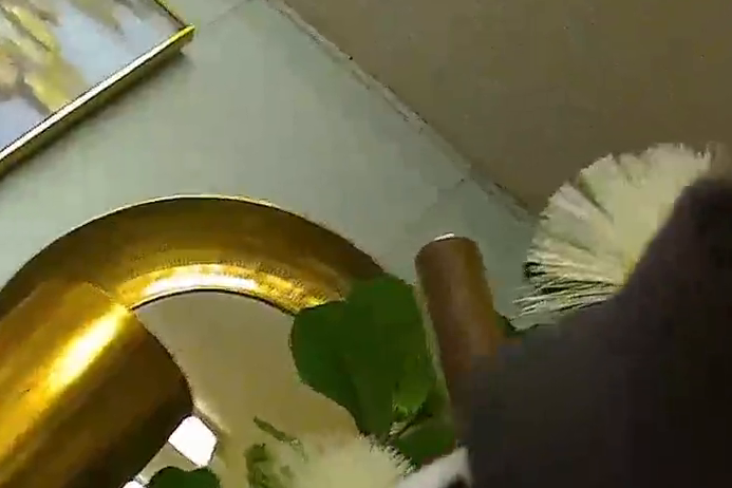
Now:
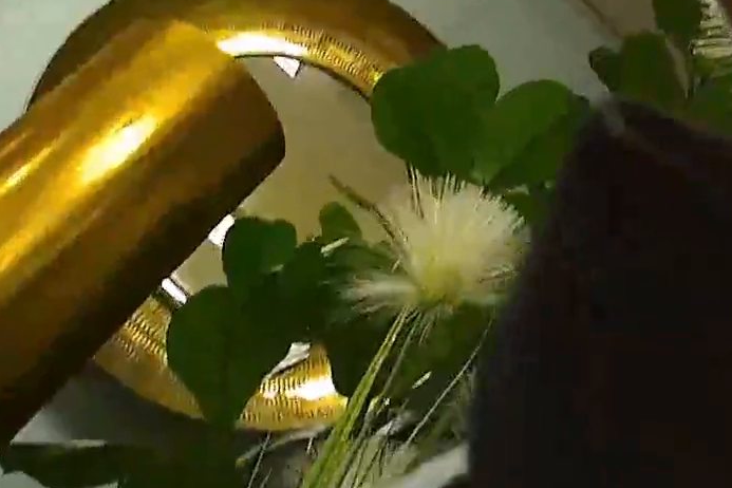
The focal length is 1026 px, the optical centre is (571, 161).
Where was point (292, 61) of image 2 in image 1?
[227, 294]
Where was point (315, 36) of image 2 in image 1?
[252, 267]
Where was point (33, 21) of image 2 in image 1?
out of view
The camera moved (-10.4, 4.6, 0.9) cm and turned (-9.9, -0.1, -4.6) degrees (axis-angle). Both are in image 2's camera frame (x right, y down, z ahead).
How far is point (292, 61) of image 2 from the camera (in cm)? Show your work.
Same point in image 1: (227, 294)
Lens distortion: small
With the camera's turn undone = (227, 294) rotated by (9.9, 0.1, 4.6) degrees = (228, 88)
Shift in x = 228 - 292 = -64 px
Pixels from centre = 228 - 571 = -343 px
Depth = (focal length * move right - pixels from centre * move ahead) / shift = (1026 * (-10.4) - (-343) * 0.9) / (-64) = (-10670.4 - (-308.7)) / (-64) = -10361.7 / (-64) = 161.9 cm
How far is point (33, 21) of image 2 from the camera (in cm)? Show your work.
Same point in image 1: out of view, so can't triangulate
Depth ≈ 145.2 cm
